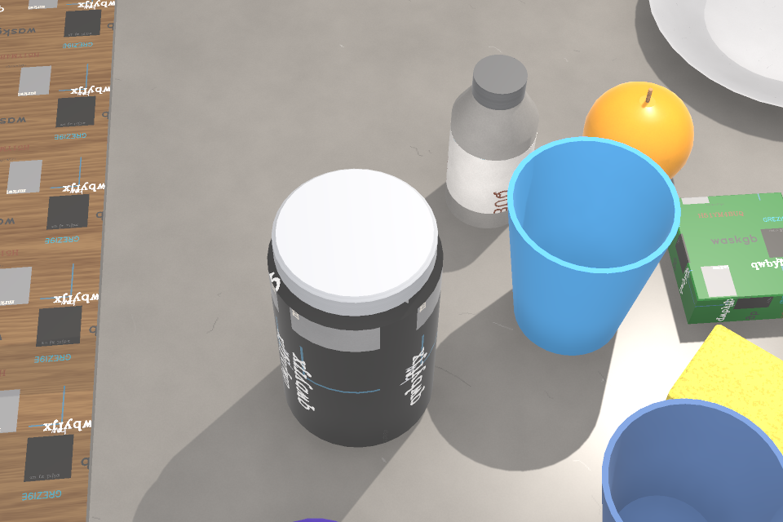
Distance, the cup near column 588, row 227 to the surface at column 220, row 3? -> 328 millimetres
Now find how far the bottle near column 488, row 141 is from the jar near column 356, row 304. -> 178 millimetres
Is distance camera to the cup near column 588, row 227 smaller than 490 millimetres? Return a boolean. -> False
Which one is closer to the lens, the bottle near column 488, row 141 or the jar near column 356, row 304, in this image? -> The jar
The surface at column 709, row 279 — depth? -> 664 millimetres
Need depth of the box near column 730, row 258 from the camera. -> 673 millimetres
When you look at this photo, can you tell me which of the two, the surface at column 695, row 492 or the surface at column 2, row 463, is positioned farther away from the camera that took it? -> The surface at column 2, row 463
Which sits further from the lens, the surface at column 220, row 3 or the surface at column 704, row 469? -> The surface at column 220, row 3
